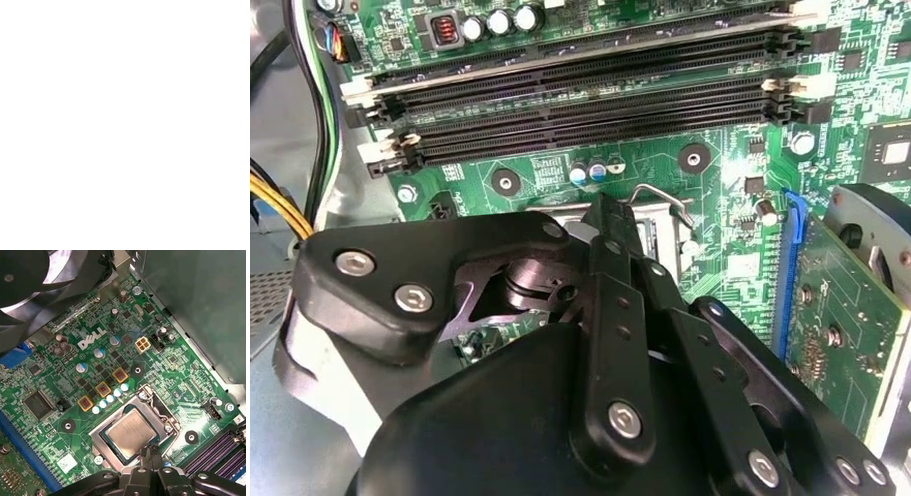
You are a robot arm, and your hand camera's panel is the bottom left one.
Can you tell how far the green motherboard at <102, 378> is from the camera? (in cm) 17.6 cm
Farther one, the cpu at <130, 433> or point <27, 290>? the cpu at <130, 433>
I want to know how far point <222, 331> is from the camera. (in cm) 13.6 cm
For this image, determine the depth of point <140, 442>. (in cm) 16.8 cm
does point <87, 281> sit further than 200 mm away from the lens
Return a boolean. false
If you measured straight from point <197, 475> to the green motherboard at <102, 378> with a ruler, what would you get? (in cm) 10.6 cm
